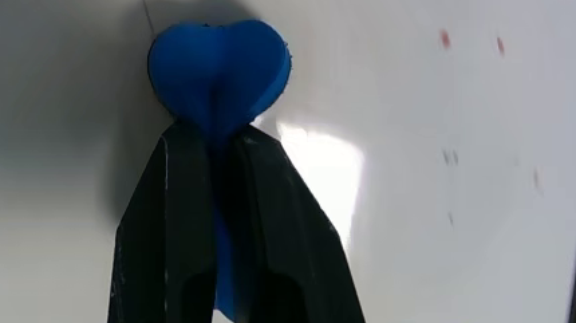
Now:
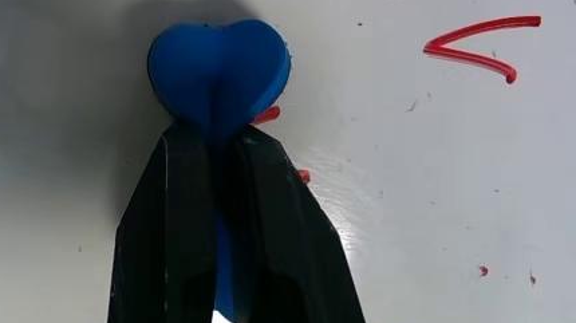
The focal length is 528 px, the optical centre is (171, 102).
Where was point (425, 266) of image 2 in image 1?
[380, 53]
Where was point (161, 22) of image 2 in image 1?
moved
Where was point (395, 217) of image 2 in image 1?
out of view
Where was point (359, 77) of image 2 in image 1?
out of view
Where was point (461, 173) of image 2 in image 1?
out of view
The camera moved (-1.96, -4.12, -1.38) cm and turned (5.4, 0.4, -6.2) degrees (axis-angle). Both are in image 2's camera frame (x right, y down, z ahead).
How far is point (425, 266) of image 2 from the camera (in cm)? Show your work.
In image 1: (380, 53)
Lens distortion: small
Corrected for the turn = (380, 53) rotated by (-5.4, -0.4, 6.2) degrees = (377, 125)
Parallax in y = 125 - 266 = -141 px
Pixels from centre = 125 - 102 = 23 px
Depth = (focal length * move down - pixels from centre * move ahead) / parallax = (528 * (-4.12) - 23 * (-1.38)) / (-141) = (-2175.36 - (-31.74)) / (-141) = -2143.62 / (-141) = 15.2 cm
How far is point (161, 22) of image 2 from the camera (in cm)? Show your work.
In image 1: it moved, so can't triangulate
Estimated depth: about 13.1 cm
